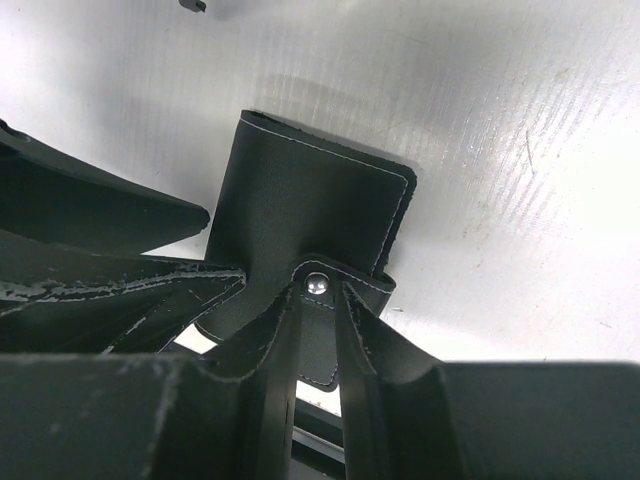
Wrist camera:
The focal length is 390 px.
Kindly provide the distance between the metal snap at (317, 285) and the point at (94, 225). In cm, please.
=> I'd say 9.2 cm.
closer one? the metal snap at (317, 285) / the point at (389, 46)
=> Looks like the point at (389, 46).
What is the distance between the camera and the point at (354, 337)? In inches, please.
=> The depth is 3.6 in.
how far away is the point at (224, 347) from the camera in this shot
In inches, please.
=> Estimated at 3.4 in.
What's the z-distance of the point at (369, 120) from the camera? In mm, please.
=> Estimated at 154 mm.
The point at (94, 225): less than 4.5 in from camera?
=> No
